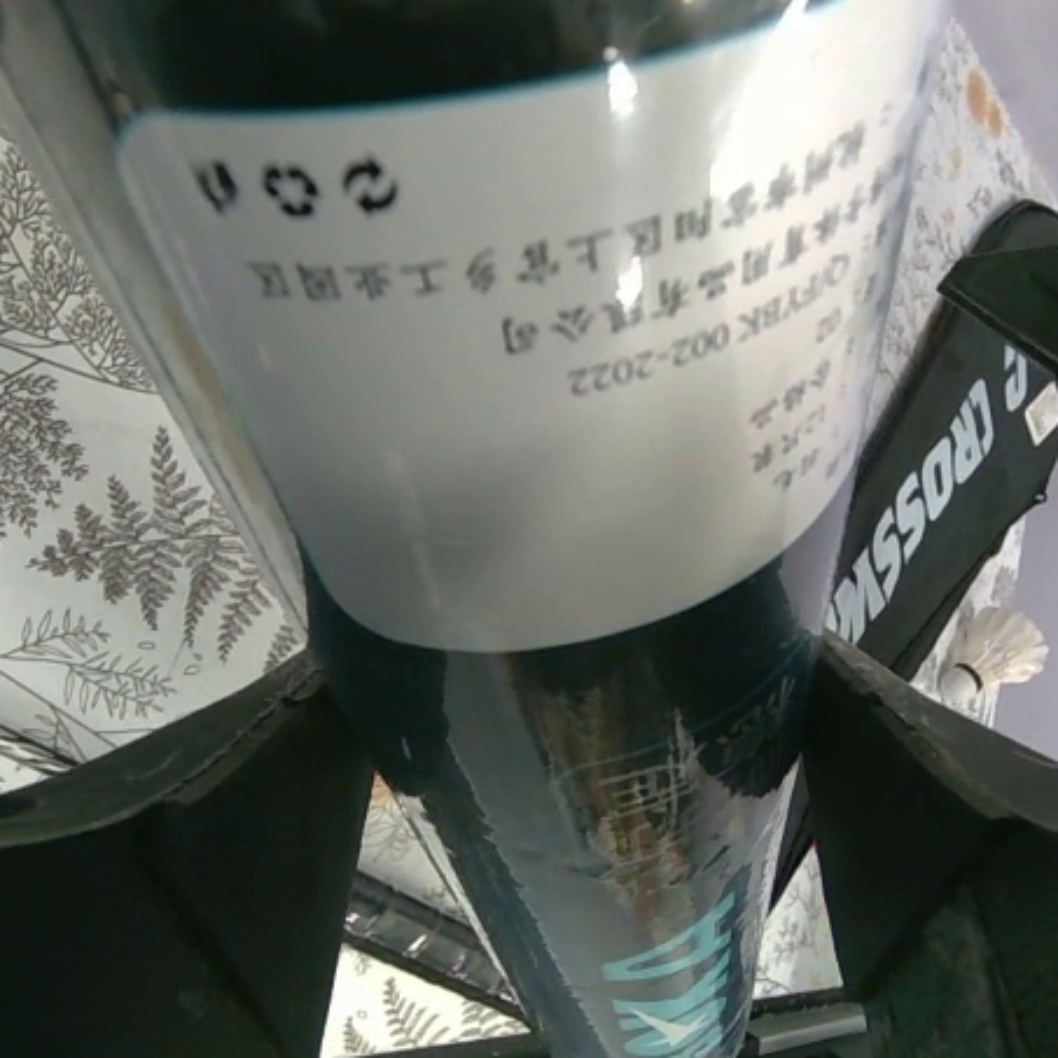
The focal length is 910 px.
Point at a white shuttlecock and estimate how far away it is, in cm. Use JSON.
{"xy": [998, 648], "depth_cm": 73.5}
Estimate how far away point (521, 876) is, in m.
0.124
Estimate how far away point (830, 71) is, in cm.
6.1
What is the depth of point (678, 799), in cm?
11.3
